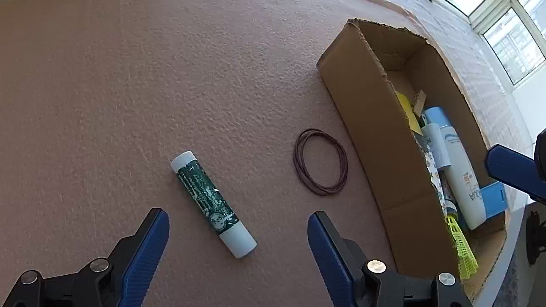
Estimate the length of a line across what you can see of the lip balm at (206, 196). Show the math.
Actual size ≈ 7.0 cm
Opposite edges: (178, 156), (247, 253)
Size in pixels = √((247 - 178)² + (253 - 156)²) = 119 px
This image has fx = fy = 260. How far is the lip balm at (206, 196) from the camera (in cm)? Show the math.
Distance = focal length × actual size / size in pixels = 260 × 7.0 / 119 = 15.3 cm
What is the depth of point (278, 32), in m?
0.25
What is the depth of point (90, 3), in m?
0.20
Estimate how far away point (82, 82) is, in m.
0.17
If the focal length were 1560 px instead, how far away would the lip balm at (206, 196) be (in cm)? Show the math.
Distance = focal length × actual size / size in pixels = 1560 × 7.0 / 119 = 91.8 cm
